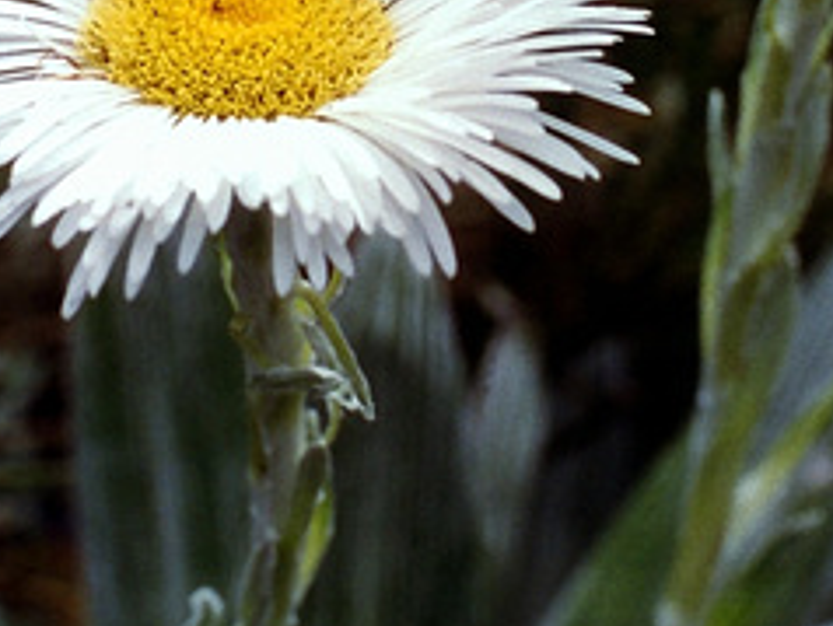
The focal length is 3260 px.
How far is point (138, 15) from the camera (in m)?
0.205
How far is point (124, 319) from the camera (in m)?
0.292
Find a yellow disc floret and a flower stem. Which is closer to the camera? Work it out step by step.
Yellow disc floret: pixel (236, 33), depth ≈ 20.0 cm
Flower stem: pixel (754, 197), depth ≈ 22.5 cm
Comparison: 20.0 < 22.5
Answer: yellow disc floret
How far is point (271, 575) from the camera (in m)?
0.215
